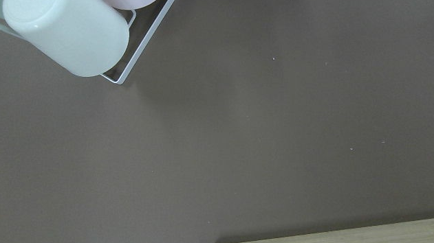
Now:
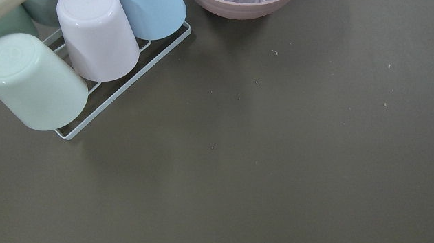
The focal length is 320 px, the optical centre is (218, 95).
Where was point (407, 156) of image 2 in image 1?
out of view
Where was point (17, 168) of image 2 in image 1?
[79, 122]
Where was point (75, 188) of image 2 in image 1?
[141, 129]
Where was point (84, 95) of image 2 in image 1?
[124, 29]
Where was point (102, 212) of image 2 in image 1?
[175, 147]
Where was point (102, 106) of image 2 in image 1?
[144, 40]
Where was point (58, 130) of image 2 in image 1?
[106, 74]
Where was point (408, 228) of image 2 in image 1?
out of view
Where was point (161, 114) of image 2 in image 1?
[209, 35]
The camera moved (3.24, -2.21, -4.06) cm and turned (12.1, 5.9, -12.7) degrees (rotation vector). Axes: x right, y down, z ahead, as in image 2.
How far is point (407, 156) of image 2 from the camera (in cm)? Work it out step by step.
Same point in image 1: out of view, so can't triangulate
Depth ≈ 42.5 cm
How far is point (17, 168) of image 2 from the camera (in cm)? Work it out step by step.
Same point in image 1: (79, 122)
Lens distortion: small
Without the rotation = (79, 122) rotated by (-12.1, -5.9, 12.7) degrees = (22, 157)
Shift in y = 157 − 168 = -11 px
Pixels from centre = 157 − 95 = 62 px
Depth = (focal length × move down − pixels from centre × move ahead) / shift = (320 × (-2.21) − 62 × (-4.06)) / (-11) = (-707.2 − (-251.72)) / (-11) = -455.48 / (-11) = 41.4 cm
